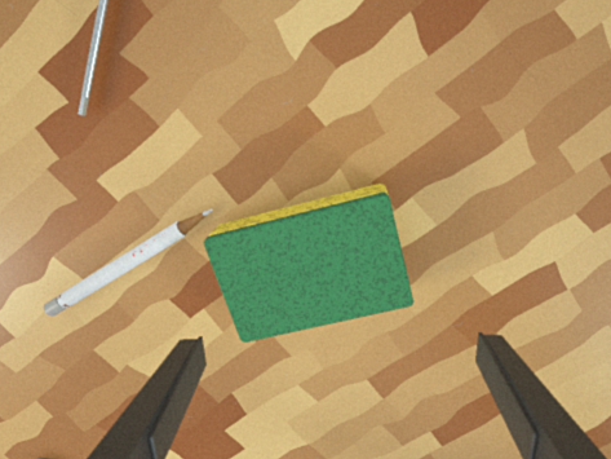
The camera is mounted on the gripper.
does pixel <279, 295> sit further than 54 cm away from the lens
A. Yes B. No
B

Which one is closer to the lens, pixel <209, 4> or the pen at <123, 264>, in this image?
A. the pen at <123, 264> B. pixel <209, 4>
B

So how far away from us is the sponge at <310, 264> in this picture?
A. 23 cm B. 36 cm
A

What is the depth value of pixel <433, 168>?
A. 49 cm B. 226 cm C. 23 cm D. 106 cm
C

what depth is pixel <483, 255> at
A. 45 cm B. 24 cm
B

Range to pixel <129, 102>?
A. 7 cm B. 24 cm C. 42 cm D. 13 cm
B

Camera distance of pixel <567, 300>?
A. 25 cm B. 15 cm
A

